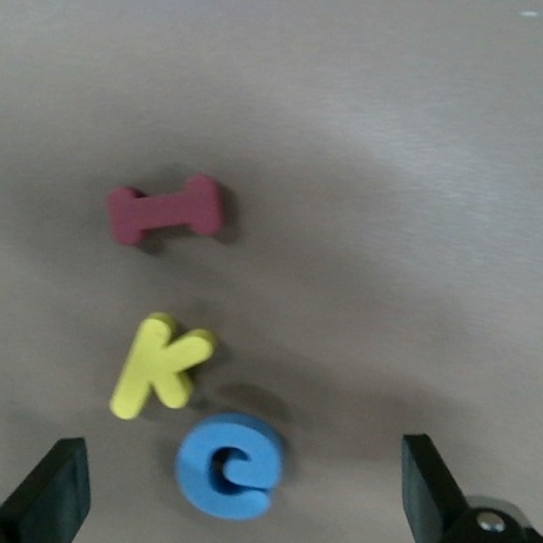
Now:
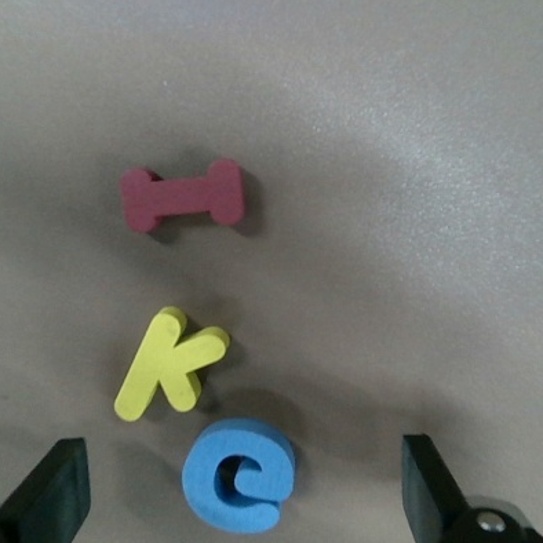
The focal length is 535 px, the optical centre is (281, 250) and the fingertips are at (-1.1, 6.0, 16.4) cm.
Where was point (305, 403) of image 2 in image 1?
[291, 396]
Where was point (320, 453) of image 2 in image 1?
[307, 442]
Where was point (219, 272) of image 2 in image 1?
[203, 278]
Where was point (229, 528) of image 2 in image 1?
[222, 515]
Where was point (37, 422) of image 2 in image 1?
[42, 419]
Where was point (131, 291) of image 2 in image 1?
[121, 298]
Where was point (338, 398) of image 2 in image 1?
[320, 391]
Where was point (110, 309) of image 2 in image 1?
[103, 314]
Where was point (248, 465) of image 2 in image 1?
[238, 455]
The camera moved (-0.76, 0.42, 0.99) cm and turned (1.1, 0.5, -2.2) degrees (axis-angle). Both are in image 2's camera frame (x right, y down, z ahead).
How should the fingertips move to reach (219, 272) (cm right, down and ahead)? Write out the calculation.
Same point in image 1: (203, 278)
Lens distortion: small
With the camera's turn undone = (203, 278) rotated by (-1.1, -0.5, 2.2) degrees = (197, 285)
Shift in x = 197 − 219 = -22 px
Pixels from centre = 197 − 281 = -84 px
Depth = (focal length × move right − pixels from centre × move ahead) / shift = (535 × (-0.76) − (-84) × 0.99) / (-22) = (-406.6 − (-83.16)) / (-22) = -323.44 / (-22) = 14.7 cm
Right of the camera = (x − centre x) × depth / focal length = (219 − 281) × 14.7 / 535 = -1.7 cm
Down from the camera = (y − centre y) × depth / focal length = (272 − 250) × 14.7 / 535 = 0.6 cm
Offset = (right, down, depth) − fingertips = (-1.7, 0.6, 14.7) − (-1.1, 6.0, 16.4) = (-0.6, -5.4, -1.7) cm
Would closing now pinch that exact spot? no
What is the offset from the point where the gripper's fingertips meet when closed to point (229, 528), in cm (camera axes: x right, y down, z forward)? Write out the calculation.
Same point in image 1: (222, 515)
Lens distortion: small
With the camera's turn undone = (222, 515) rotated by (-1.1, -0.5, 2.2) degrees = (206, 526)
Shift in x = 206 − 229 = -23 px
Pixels from centre = 206 − 281 = -75 px
Depth = (focal length × move right − pixels from centre × move ahead) / shift = (535 × (-0.76) − (-75) × 0.99) / (-23) = (-406.6 − (-74.25)) / (-23) = -332.35 / (-23) = 14.5 cm
Right of the camera = (x − centre x) × depth / focal length = (229 − 281) × 14.5 / 535 = -1.4 cm
Down from the camera = (y − centre y) × depth / focal length = (528 − 250) × 14.5 / 535 = 7.5 cm
Offset = (right, down, depth) − fingertips = (-1.4, 7.5, 14.5) − (-1.1, 6.0, 16.4) = (-0.3, 1.5, -1.9) cm
Would closing now pinch that exact spot? maybe
